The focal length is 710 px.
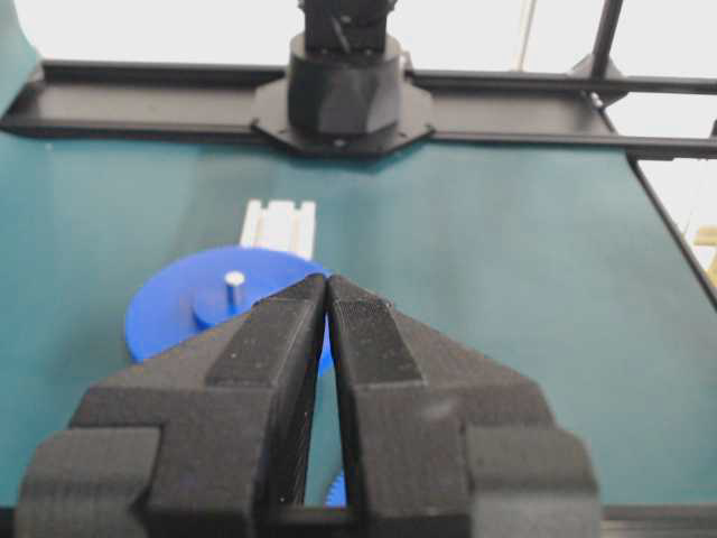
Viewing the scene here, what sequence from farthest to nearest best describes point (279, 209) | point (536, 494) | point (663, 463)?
point (279, 209), point (663, 463), point (536, 494)

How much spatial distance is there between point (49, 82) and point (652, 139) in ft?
2.508

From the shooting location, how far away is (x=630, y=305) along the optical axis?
57.1 centimetres

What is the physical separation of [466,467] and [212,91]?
2.945ft

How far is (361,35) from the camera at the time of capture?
0.738 m

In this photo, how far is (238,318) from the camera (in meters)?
0.126

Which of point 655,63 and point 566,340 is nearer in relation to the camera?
point 566,340

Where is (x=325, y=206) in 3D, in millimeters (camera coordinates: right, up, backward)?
(-20, 57, -697)

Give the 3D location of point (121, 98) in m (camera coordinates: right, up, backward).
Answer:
(-0.282, 0.210, -0.896)

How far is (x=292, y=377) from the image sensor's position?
4.36 inches

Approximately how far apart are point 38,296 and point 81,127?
31.5cm

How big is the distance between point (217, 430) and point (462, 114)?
85.4 centimetres

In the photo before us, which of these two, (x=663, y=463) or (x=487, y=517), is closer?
(x=487, y=517)

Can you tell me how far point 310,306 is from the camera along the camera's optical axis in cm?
13.7

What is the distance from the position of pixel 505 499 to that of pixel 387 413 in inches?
0.83

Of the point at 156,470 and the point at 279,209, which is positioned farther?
the point at 279,209

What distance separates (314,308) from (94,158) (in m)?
0.702

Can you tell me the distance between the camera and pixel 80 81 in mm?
947

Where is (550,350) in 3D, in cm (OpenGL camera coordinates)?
(15.0, -6.3, -52.2)

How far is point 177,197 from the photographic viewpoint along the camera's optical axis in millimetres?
705

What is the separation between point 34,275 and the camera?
1.915 feet

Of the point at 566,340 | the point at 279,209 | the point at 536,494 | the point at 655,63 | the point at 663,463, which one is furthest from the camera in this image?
the point at 655,63

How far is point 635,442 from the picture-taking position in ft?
1.505
